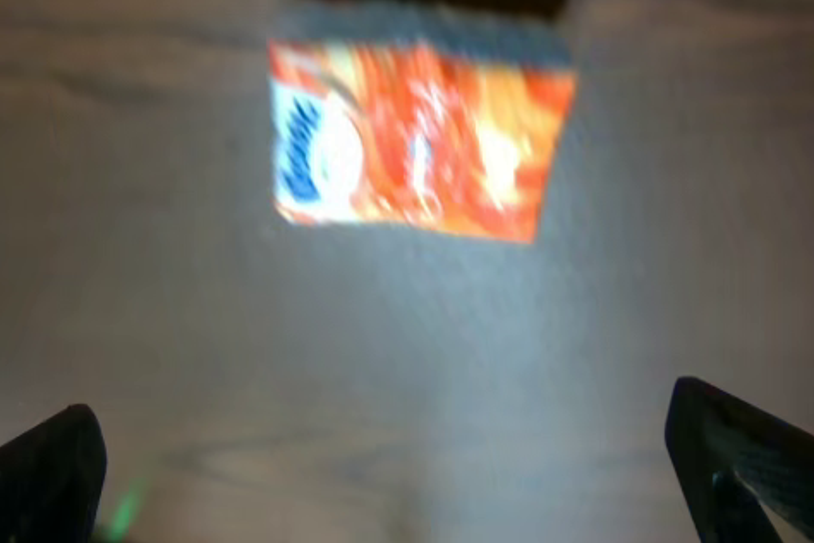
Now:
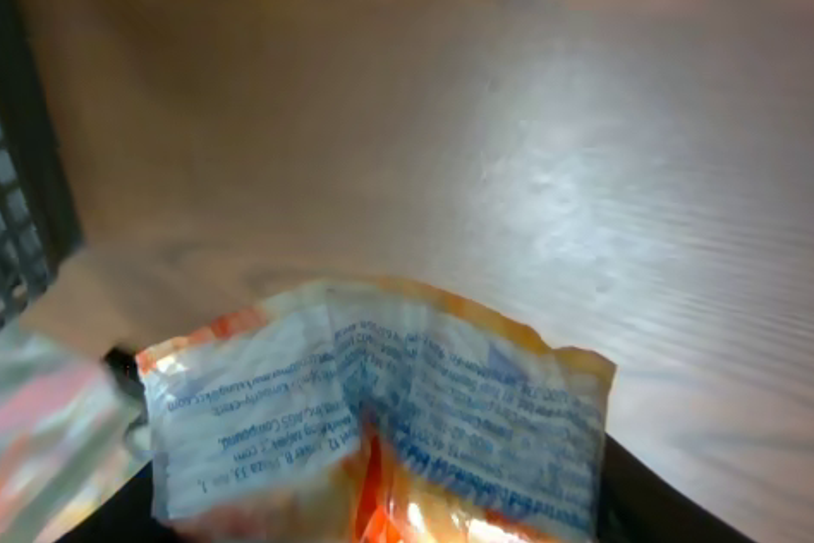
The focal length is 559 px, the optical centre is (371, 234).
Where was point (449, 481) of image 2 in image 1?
moved
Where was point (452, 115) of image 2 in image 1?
[141, 246]
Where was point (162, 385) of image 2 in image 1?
moved
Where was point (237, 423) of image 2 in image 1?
moved
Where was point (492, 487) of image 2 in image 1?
moved
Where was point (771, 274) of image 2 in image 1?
[544, 330]
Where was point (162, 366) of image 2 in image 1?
moved
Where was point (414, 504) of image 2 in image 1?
moved
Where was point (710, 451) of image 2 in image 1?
[554, 491]
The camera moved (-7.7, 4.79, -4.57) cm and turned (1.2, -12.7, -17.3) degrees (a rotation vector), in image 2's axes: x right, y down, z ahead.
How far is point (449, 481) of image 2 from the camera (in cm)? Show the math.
Same point in image 1: it moved, so can't triangulate
Depth: about 6.3 cm
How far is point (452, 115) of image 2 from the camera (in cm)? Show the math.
Same point in image 1: (141, 246)
Lens distortion: small
With the camera's turn undone = (141, 246) rotated by (-1.2, 12.7, 17.3) degrees = (279, 210)
Shift in x = 279 - 452 = -173 px
Pixels from centre = 279 - 371 = -92 px
Depth = (focal length * move right - pixels from centre * move ahead) / shift = (559 * (-7.7) - (-92) * (-4.57)) / (-173) = (-4304.3 - 420.44) / (-173) = -4724.74 / (-173) = 27.3 cm
